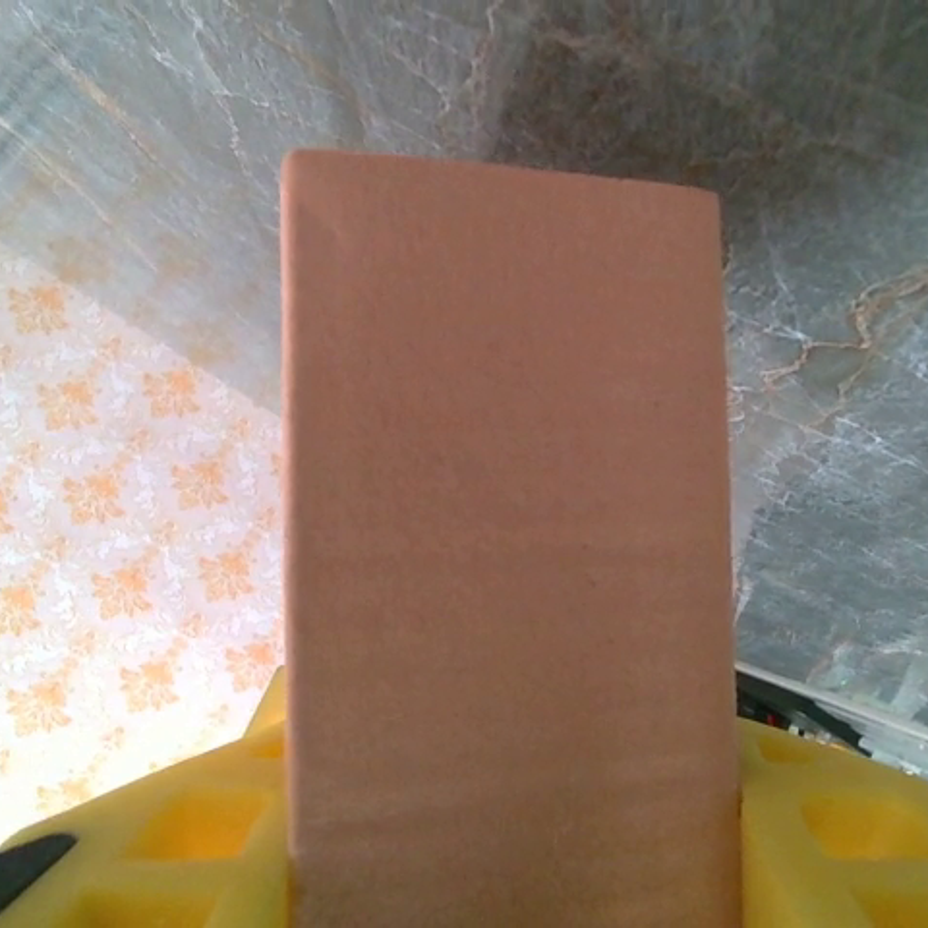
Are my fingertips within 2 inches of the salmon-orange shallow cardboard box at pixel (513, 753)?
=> yes
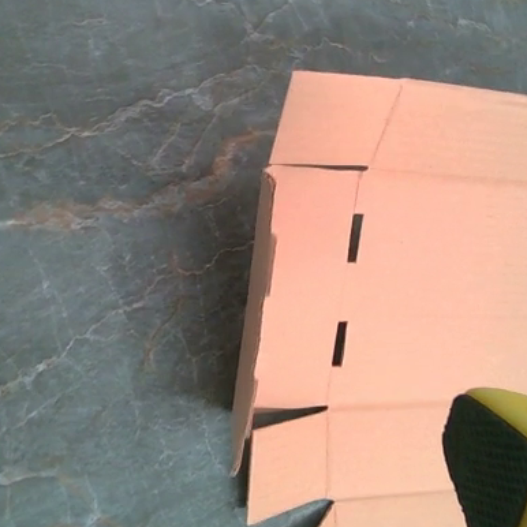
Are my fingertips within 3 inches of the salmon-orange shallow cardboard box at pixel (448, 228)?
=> no
